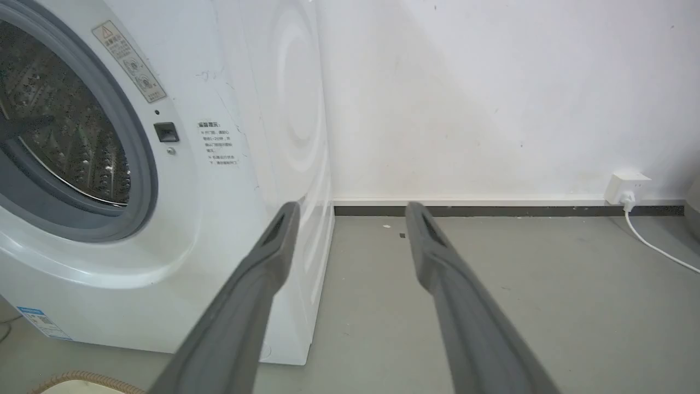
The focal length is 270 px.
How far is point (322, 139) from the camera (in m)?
0.707
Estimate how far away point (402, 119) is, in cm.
75.9
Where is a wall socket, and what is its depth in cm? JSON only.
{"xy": [628, 181], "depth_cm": 76.3}
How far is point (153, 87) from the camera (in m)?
0.269
